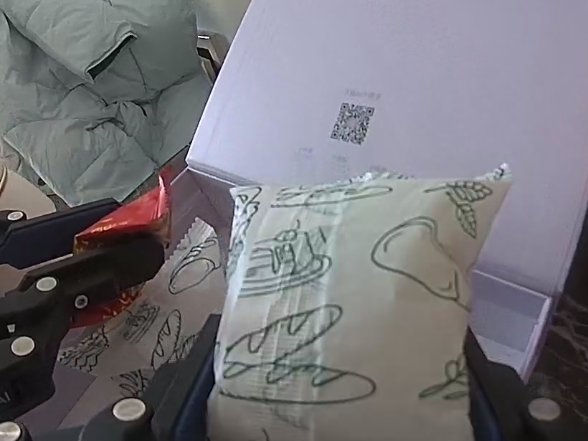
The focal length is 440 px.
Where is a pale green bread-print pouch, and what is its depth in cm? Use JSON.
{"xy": [350, 321], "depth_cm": 8.3}
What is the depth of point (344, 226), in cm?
9.8
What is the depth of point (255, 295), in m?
0.092
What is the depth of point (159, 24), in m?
0.721
